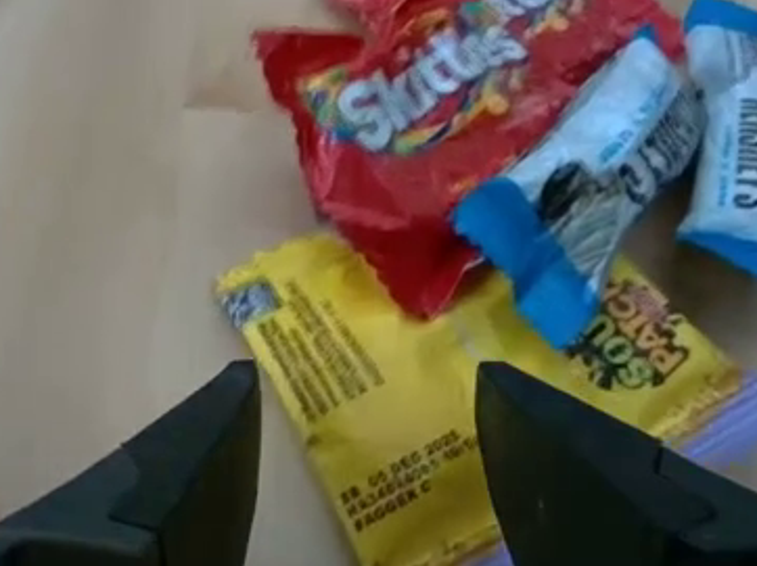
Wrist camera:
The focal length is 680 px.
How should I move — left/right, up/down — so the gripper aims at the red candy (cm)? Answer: Right 3.9 centimeters, up 6.1 centimeters
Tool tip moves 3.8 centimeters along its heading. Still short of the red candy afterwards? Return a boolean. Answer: True
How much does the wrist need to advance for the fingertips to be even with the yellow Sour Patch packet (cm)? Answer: About 1.0 centimeters
